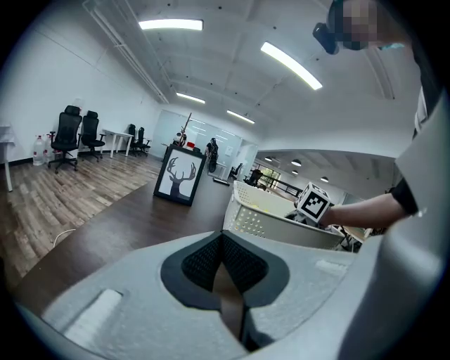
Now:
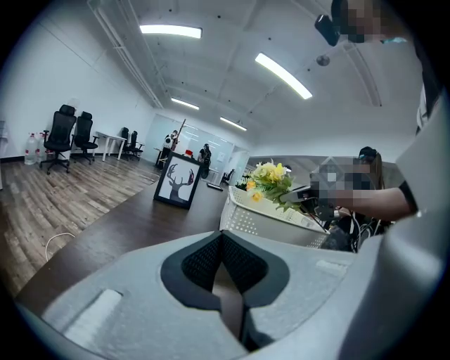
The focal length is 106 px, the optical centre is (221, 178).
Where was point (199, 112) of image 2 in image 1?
[205, 105]
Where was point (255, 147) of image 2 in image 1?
[264, 140]
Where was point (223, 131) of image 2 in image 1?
[231, 125]
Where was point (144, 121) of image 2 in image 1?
[150, 117]
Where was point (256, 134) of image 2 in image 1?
[264, 127]
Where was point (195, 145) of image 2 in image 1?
[202, 139]
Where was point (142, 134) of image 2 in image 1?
[149, 130]
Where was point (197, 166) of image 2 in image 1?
[200, 160]
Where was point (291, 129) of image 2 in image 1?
[301, 122]
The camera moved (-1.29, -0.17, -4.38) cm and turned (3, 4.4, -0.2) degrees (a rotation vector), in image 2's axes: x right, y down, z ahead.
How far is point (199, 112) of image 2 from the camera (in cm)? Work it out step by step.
Match in image 1: (205, 105)
Lens distortion: too large to triangulate
Estimated depth ≈ 458.5 cm
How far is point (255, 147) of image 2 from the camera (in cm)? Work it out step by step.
Match in image 1: (264, 140)
Lens distortion: small
Without the rotation = (264, 140) rotated by (-3, -4.4, 0.2) degrees = (254, 147)
Parallax in x = 254 - 255 = -1 px, too small to triangulate
Estimated depth ≈ 509.7 cm
